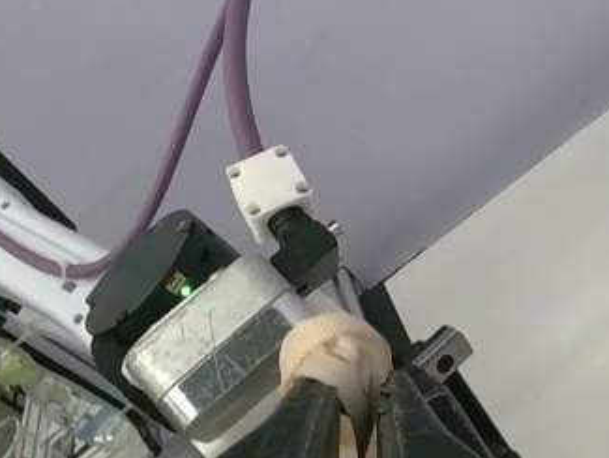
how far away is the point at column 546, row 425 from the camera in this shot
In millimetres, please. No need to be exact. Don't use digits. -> five hundred thirty-five millimetres
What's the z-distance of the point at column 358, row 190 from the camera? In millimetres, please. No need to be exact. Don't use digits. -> eight hundred millimetres
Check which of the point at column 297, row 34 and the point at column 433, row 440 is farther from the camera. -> the point at column 297, row 34
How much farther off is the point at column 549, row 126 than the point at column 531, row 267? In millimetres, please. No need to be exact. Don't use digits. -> one hundred forty-three millimetres
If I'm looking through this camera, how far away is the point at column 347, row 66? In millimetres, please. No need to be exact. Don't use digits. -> seven hundred twenty-eight millimetres
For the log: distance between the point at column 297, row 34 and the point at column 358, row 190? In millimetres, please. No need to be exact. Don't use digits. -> one hundred eighty-one millimetres
